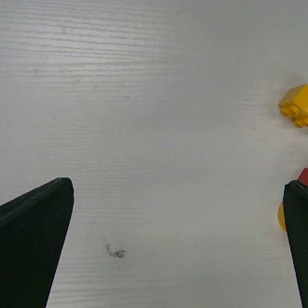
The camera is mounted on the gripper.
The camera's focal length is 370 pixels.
Which direction and how far sideways to align the fingertips with the yellow brick @ (x=304, y=105)? Report lengths in centimeters. Answer: right: 9.9
Would a 30 centimetres advance of the TCP along its approach vector fall short of the yellow brick @ (x=304, y=105)? Answer: No.
